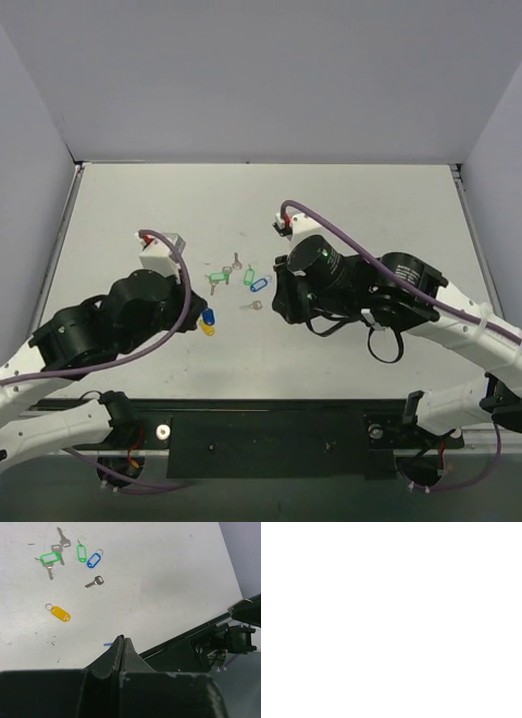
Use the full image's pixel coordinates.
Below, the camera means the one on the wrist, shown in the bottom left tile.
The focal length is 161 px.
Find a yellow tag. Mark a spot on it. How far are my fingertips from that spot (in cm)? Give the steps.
Where the fingertips would meet: at (124, 640), depth ~ 14.9 cm
Yellow tag: at (60, 613), depth ~ 38.0 cm
Ahead = object depth - fingertip depth = 38.0 - 14.9 = 23.1 cm
Right of the fingertips ~ -15.9 cm
Down from the fingertips ~ -3.6 cm
Distance = sqrt(ahead**2 + right**2 + down**2) = sqrt(23.1**2 + (-15.9)**2 + (-3.6)**2) = 28.3 cm
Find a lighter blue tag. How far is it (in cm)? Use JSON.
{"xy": [92, 561], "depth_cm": 42.6}
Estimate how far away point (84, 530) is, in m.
0.43
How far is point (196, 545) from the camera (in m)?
0.59
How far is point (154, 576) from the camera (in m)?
0.50
